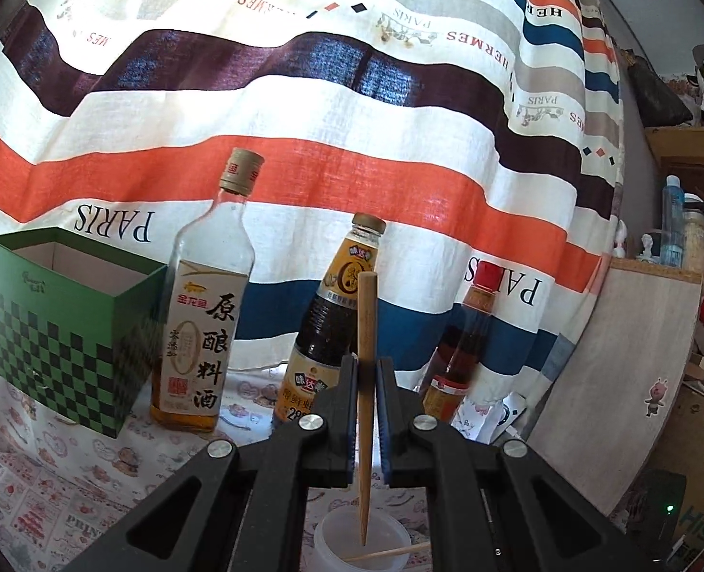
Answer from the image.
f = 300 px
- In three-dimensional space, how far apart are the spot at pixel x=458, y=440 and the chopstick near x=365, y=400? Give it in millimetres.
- That's roughly 56 millimetres.
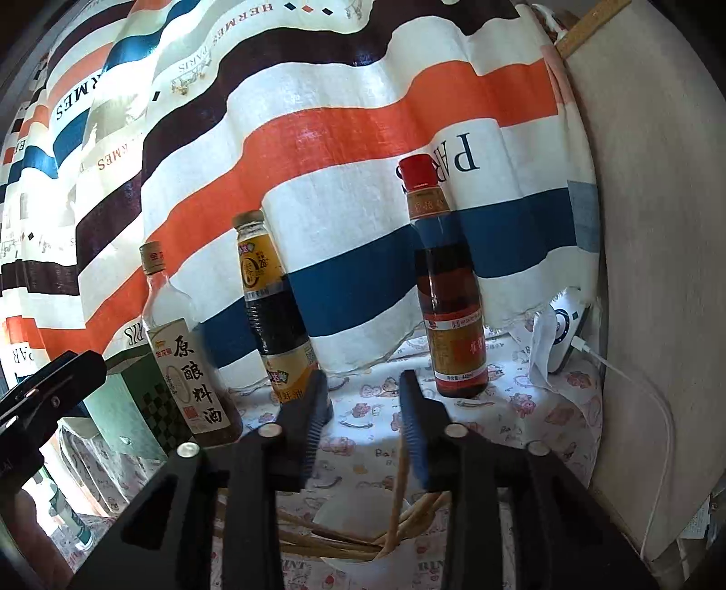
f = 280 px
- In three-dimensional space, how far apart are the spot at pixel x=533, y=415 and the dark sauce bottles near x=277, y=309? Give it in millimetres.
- That's roughly 285 millimetres.
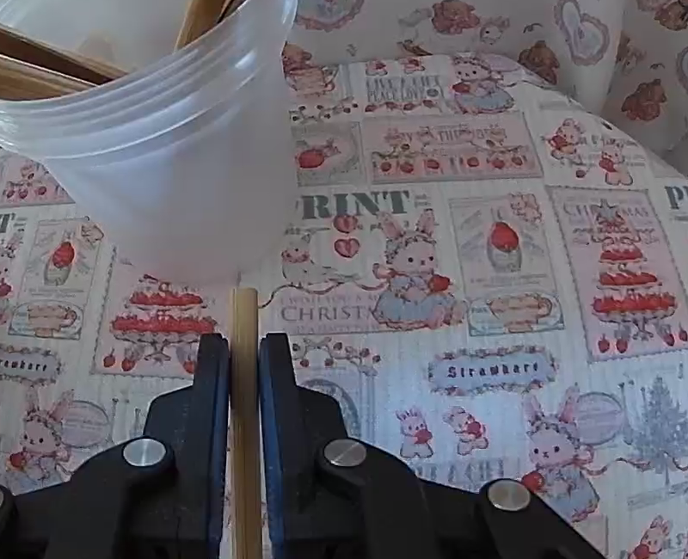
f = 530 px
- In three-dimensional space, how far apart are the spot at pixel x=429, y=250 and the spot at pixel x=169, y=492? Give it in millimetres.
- That's roughly 139 millimetres.
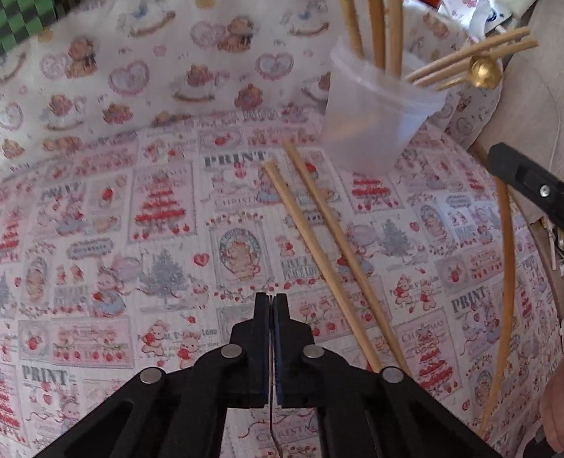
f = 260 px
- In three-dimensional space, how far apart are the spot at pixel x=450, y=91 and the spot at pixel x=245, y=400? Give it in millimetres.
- That's roughly 400 millimetres.
